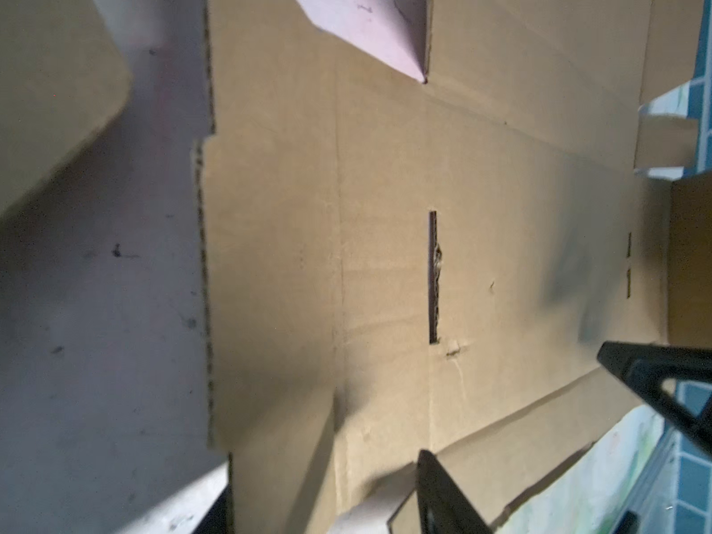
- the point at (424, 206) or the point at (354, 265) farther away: point at (424, 206)
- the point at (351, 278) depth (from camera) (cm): 10.7
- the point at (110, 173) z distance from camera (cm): 7.7
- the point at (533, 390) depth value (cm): 19.0
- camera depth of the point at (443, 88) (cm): 13.8
